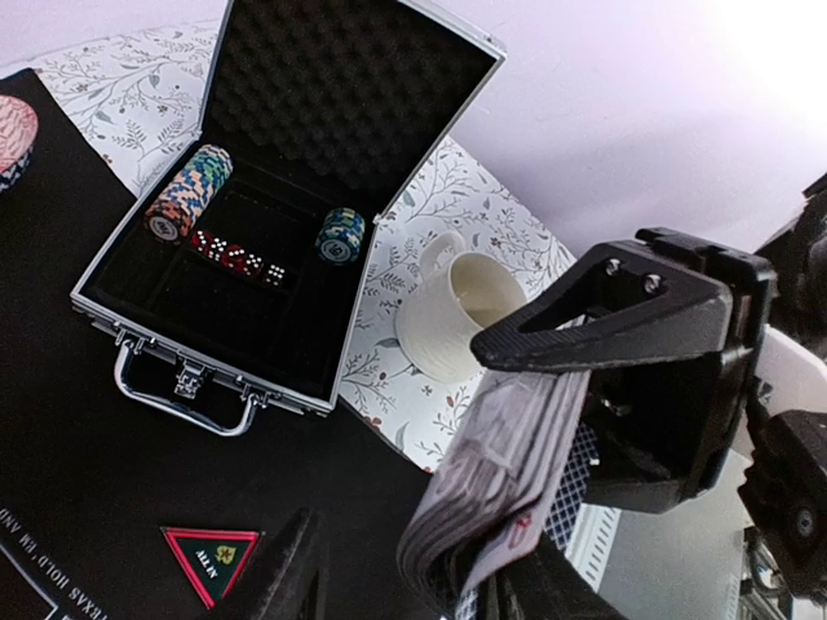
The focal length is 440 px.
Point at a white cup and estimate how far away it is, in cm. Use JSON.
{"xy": [452, 304], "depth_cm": 34.7}
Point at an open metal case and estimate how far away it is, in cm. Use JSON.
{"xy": [169, 389], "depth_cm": 27.2}
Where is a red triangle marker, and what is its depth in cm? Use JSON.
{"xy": [209, 562], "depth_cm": 22.7}
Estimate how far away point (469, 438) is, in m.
0.10
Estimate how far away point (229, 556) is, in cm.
23.5
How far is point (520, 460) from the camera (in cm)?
8.7
